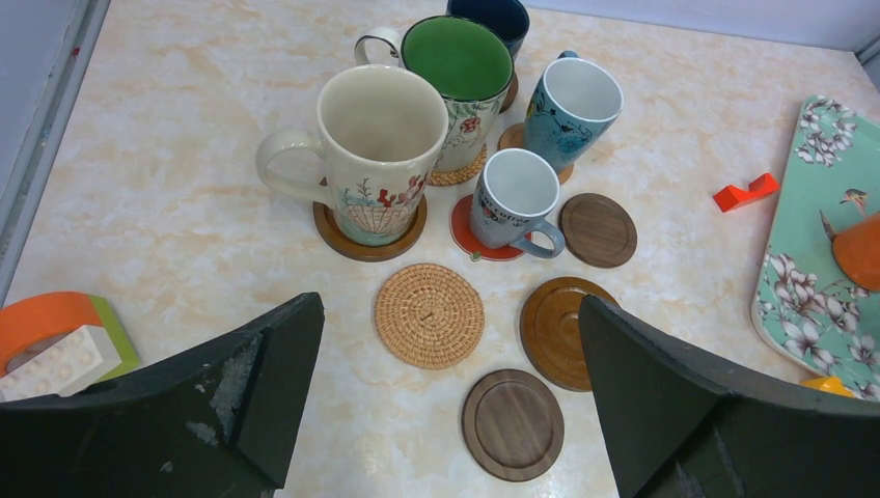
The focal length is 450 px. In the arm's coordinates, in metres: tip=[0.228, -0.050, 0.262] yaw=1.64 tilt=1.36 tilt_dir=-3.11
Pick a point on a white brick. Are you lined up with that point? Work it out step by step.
White brick: pixel (64, 364)
Where the gripper would land, going straight down: (388, 412)
Offset right in the image ≈ -0.224 m
Offset up in the image ≈ 0.018 m
Image right, in the arm's axes = (cos(yaw), sin(yaw)) = (cos(1.64), sin(1.64)) = (-0.069, 0.998)
Image up, in the arm's axes = (-sin(yaw), cos(yaw)) = (-0.998, -0.069)
Move = offset right · image right + offset up · image up = -0.224 · (-0.069, 0.998) + 0.018 · (-0.998, -0.069) = (-0.003, -0.225) m
Target = tip + move = (0.228, -0.050) + (-0.003, -0.225) = (0.225, -0.275) m
Distance to move = √((-0.003)² + (-0.225)²) = 0.225 m
Lined up (within 0.02 m)? 0.225 ≥ 0.02, so no
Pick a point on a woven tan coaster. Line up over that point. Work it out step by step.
Woven tan coaster: pixel (428, 314)
Where the gripper would land, going straight down: (388, 412)
Offset right in the image ≈ 0.029 m
Offset up in the image ≈ 0.084 m
Image right, in the arm's axes = (cos(yaw), sin(yaw)) = (cos(1.64), sin(1.64)) = (-0.069, 0.998)
Image up, in the arm's axes = (-sin(yaw), cos(yaw)) = (-0.998, -0.069)
Move = offset right · image right + offset up · image up = 0.029 · (-0.069, 0.998) + 0.084 · (-0.998, -0.069) = (-0.086, 0.023) m
Target = tip + move = (0.228, -0.050) + (-0.086, 0.023) = (0.142, -0.027) m
Distance to move = √((-0.086)² + 0.023²) = 0.089 m
Lined up to begin with (within 0.02 m)? 0.089 ≥ 0.02, so no
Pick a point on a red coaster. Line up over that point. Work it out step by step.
Red coaster: pixel (462, 231)
Where the gripper would land, going straight down: (388, 412)
Offset right in the image ≈ 0.061 m
Offset up in the image ≈ 0.173 m
Image right, in the arm's axes = (cos(yaw), sin(yaw)) = (cos(1.64), sin(1.64)) = (-0.069, 0.998)
Image up, in the arm's axes = (-sin(yaw), cos(yaw)) = (-0.998, -0.069)
Move = offset right · image right + offset up · image up = 0.061 · (-0.069, 0.998) + 0.173 · (-0.998, -0.069) = (-0.177, 0.049) m
Target = tip + move = (0.228, -0.050) + (-0.177, 0.049) = (0.051, -0.001) m
Distance to move = √((-0.177)² + 0.049²) = 0.184 m
Lined up to begin with (within 0.02 m)? 0.184 ≥ 0.02, so no
